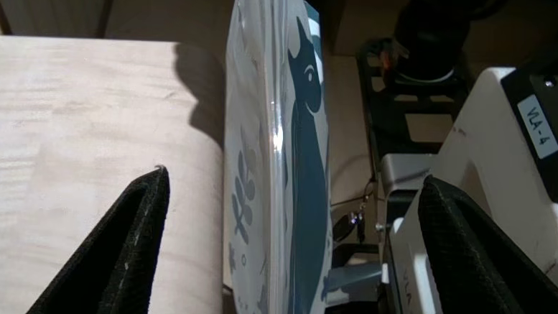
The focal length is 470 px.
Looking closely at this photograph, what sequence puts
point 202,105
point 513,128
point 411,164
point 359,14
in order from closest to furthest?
1. point 513,128
2. point 202,105
3. point 411,164
4. point 359,14

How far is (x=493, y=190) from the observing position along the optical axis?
0.941ft

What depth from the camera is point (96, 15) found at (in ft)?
5.207

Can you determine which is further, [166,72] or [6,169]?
[166,72]

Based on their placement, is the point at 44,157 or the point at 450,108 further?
the point at 450,108

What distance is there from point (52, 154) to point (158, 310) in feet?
0.477

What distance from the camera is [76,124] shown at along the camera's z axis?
0.350 metres

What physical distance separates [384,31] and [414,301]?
4.221ft

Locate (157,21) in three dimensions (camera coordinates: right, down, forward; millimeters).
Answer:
(-455, -501, 1781)

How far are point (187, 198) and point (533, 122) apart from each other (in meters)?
0.213

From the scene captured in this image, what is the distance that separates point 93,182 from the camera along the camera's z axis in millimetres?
317

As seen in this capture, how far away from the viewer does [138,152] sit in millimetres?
339

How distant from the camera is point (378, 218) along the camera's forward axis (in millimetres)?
541

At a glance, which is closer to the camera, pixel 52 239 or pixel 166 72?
pixel 52 239

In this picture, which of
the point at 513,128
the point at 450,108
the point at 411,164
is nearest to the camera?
the point at 513,128

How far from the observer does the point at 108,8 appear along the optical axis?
1745 millimetres

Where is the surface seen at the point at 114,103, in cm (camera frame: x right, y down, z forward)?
(-13.0, -4.2, 36.9)

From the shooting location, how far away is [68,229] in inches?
11.46

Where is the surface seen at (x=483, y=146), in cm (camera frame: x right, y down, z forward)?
(12.9, -0.6, 30.4)

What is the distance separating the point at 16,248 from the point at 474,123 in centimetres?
30.4

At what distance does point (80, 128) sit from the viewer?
0.348 meters

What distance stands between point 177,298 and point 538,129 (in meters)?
0.221

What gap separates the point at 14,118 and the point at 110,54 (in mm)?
99
